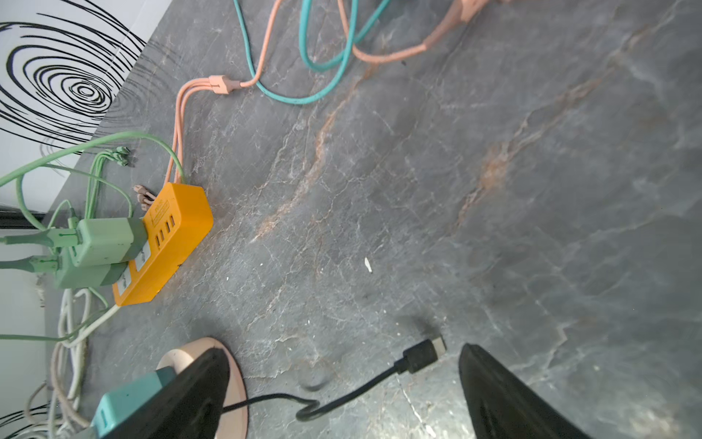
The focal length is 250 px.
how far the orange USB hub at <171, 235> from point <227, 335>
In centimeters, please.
approx. 10.0 centimeters
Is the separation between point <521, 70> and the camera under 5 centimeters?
nope
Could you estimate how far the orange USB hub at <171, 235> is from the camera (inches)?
approx. 8.8 inches
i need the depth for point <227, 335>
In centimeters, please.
approx. 22.3 centimeters
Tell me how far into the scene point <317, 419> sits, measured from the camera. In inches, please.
approx. 6.7 inches
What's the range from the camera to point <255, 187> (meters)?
approx. 0.215 meters
